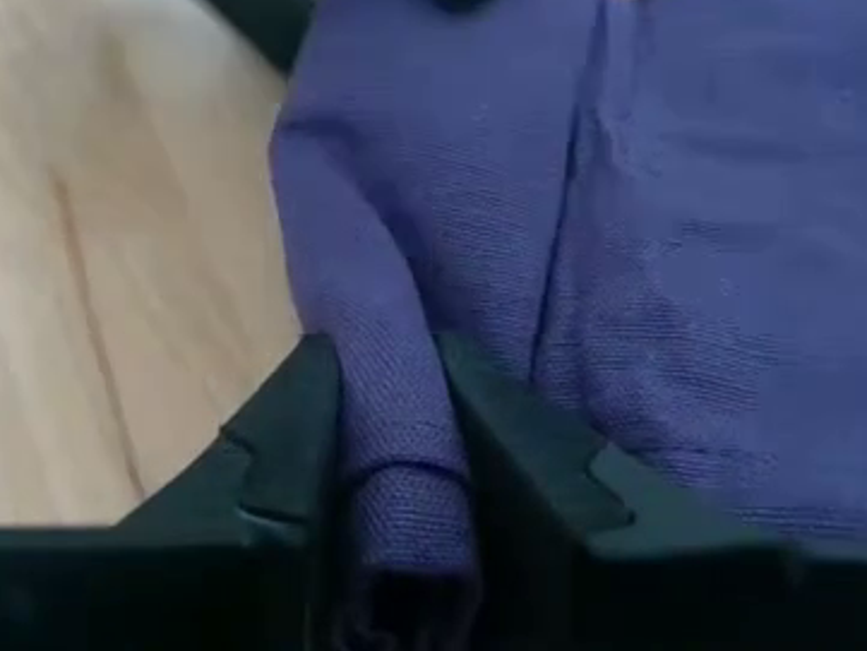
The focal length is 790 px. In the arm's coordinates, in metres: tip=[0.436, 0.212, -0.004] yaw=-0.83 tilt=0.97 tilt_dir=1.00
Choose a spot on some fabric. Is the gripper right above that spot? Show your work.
Fabric: pixel (714, 183)
Where the gripper would land: (394, 364)
Offset right in the picture ≈ 0.050 m
Offset up in the picture ≈ 0.033 m
Picture right, in the arm's axes = (cos(yaw), sin(yaw)) = (cos(-0.83), sin(-0.83)) = (0.675, -0.738)
Picture up, in the arm's axes = (-sin(yaw), cos(yaw)) = (0.738, 0.675)
Move = offset right * picture right + offset up * picture up = 0.050 * (0.675, -0.738) + 0.033 * (0.738, 0.675) = (0.058, -0.015) m
Target = tip + move = (0.436, 0.212) + (0.058, -0.015) = (0.494, 0.197) m
Length of the move = sqrt(0.058^2 + (-0.015)^2) = 0.060 m
Lined up (within 0.02 m)? 0.060 >= 0.02, so no
